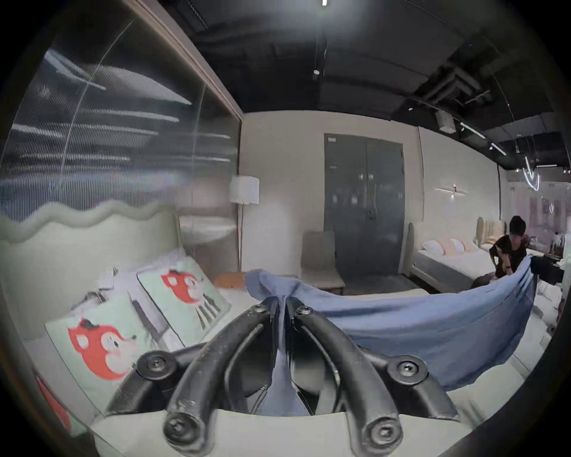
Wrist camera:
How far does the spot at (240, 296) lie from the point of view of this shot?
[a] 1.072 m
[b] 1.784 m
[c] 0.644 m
a
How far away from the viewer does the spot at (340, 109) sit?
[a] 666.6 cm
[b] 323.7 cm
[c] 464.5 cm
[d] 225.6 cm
d
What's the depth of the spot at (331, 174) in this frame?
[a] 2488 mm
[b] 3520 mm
a
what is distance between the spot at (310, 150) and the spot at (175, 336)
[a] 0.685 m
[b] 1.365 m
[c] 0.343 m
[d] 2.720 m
d
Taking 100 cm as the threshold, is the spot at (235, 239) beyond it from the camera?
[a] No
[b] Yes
b
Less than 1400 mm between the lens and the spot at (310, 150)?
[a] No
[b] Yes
a
